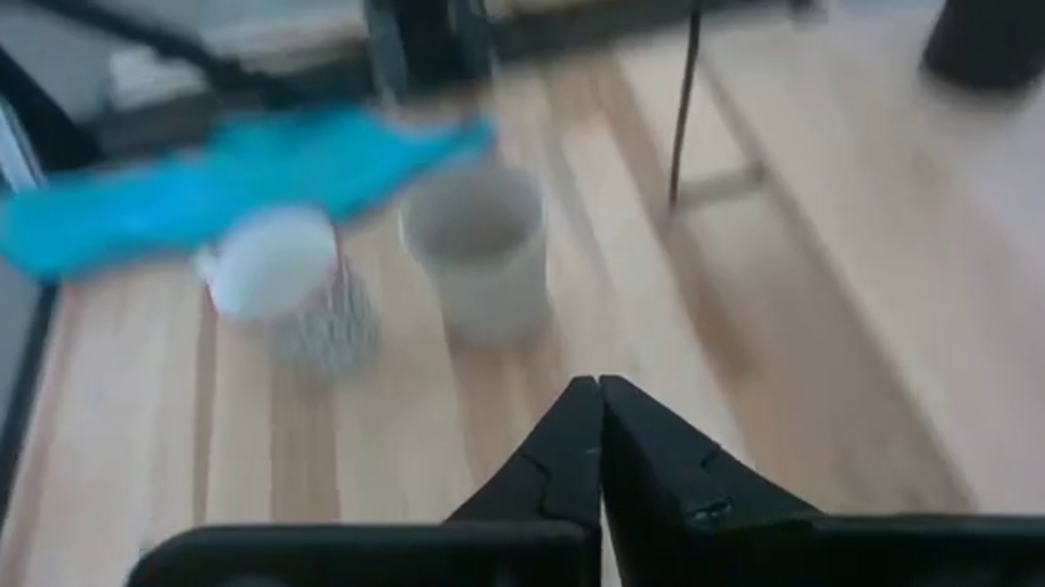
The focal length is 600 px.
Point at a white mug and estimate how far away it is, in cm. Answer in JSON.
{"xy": [288, 292], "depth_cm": 36.9}
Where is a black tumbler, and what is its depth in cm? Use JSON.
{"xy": [1022, 4], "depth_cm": 27.1}
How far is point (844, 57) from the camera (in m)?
0.343
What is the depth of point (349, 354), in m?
0.411
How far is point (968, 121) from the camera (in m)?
0.308
